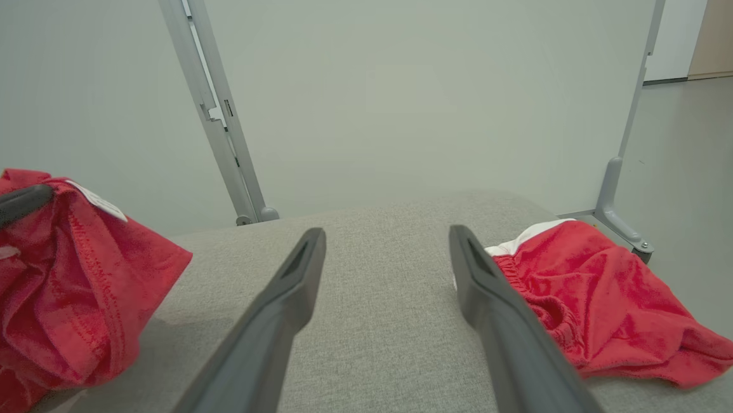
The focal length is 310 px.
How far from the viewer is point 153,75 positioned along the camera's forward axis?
623 millimetres

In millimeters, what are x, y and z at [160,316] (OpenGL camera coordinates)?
(-195, -104, -295)

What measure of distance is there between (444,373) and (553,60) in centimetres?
76.0

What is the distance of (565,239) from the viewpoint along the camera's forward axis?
0.892 feet

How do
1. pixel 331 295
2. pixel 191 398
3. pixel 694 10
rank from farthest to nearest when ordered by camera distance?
pixel 694 10, pixel 331 295, pixel 191 398

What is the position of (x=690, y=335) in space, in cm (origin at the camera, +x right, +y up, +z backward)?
(21.7, -8.7, -19.3)

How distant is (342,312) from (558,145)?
2.556ft

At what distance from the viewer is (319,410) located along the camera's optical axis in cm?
20.6

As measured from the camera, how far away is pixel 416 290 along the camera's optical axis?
29.2cm

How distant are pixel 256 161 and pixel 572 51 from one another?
0.773 metres

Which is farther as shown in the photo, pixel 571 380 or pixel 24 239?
pixel 24 239

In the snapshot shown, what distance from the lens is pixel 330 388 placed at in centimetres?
21.8

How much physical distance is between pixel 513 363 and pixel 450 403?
0.170 m

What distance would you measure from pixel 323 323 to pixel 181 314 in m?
0.141

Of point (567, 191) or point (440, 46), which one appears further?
point (567, 191)

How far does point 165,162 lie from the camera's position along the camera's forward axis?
699mm

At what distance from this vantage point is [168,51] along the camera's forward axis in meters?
0.608

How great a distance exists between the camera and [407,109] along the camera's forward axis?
0.719 m

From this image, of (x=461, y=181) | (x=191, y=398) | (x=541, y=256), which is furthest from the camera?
(x=461, y=181)

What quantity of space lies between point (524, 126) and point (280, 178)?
61.3cm

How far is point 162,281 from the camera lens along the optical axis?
0.738ft

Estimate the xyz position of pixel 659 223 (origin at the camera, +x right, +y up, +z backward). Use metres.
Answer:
(1.019, -0.058, -1.029)

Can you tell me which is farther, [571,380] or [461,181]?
[461,181]
